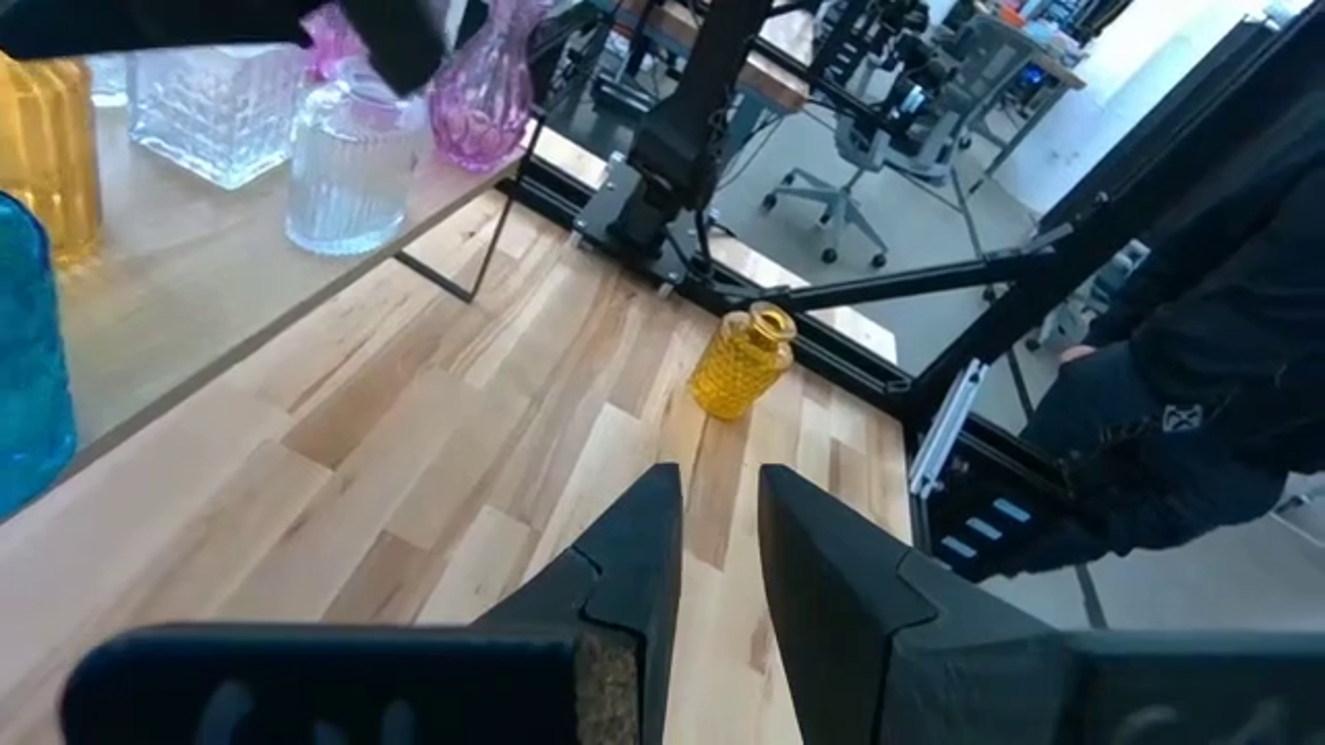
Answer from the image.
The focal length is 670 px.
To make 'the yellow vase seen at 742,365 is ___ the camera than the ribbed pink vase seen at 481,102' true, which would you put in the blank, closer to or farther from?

farther from

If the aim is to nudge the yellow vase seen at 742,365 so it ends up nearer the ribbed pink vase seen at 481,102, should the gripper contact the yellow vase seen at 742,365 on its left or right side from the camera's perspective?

right

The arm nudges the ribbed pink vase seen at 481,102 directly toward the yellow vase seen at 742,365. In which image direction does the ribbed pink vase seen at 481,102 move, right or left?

right

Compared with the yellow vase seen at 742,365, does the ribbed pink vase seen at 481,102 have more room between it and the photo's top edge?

no

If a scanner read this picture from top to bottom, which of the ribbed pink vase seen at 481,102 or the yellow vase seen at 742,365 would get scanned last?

the yellow vase

